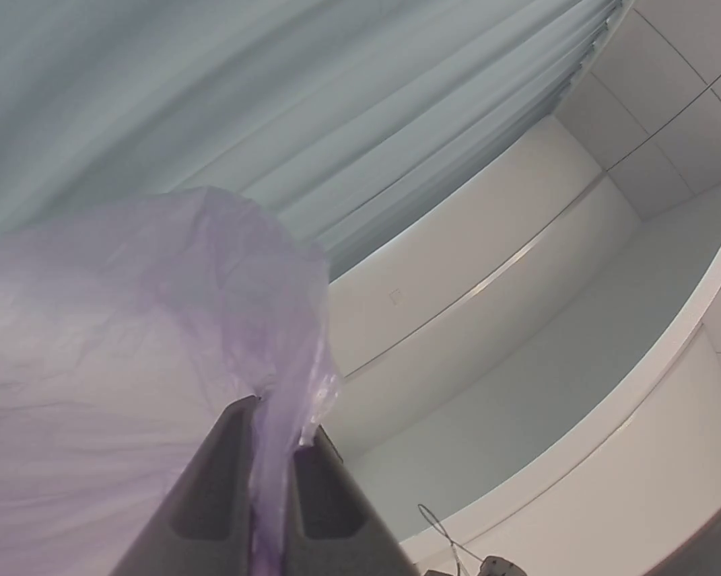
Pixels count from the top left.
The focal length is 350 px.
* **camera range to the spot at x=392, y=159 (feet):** 3.6
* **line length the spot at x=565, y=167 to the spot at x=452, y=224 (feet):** 2.9
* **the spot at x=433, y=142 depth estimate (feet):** 4.0
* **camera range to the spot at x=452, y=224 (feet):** 7.5
